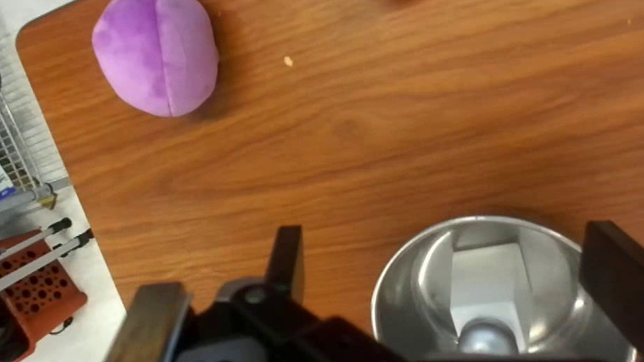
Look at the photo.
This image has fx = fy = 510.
Operator: How much distance separates the camera from the spot at 349,285? No need to be exact.
Robot: about 316 millimeters
Operator: How much distance separates the camera from the spot at 93,254? No need to be exact.
Robot: about 1366 millimeters
Operator: How much distance separates the camera from the spot at 288,244? No need to be exact.
Robot: about 140 millimeters
